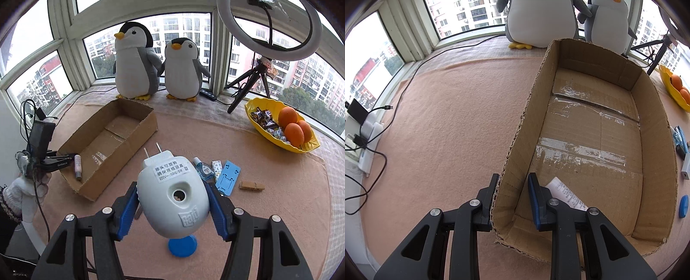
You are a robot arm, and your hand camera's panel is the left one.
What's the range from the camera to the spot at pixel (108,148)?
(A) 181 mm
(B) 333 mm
B
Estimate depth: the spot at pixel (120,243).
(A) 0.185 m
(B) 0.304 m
A
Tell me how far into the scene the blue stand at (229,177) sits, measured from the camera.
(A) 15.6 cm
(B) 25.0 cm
B
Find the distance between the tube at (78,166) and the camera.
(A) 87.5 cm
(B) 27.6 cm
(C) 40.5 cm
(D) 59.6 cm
B
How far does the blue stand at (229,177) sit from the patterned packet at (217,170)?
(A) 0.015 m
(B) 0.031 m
B
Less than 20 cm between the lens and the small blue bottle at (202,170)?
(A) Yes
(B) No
B
